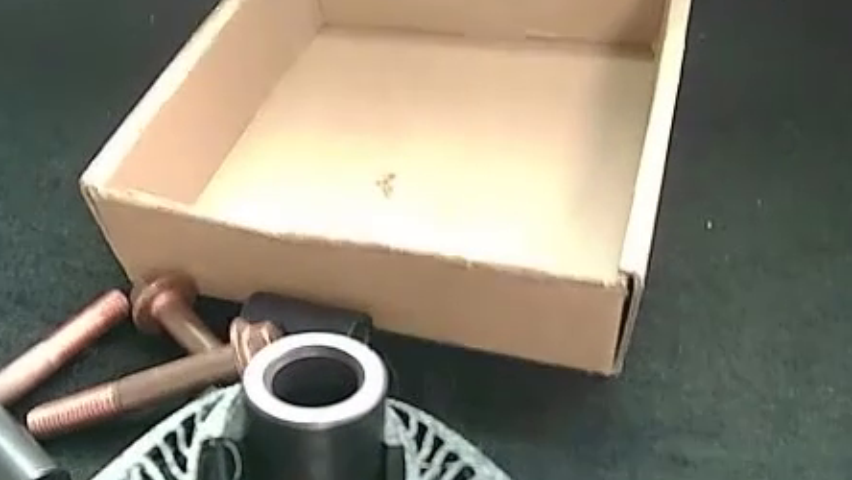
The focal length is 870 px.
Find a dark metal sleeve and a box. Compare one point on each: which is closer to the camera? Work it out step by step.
Dark metal sleeve: at (313, 477), depth ≈ 11.4 cm
Box: at (438, 116), depth ≈ 32.2 cm
Comparison: 11.4 < 32.2
Closer to the camera: dark metal sleeve
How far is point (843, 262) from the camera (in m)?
0.258
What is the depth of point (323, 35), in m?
0.364
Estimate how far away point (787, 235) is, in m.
0.268
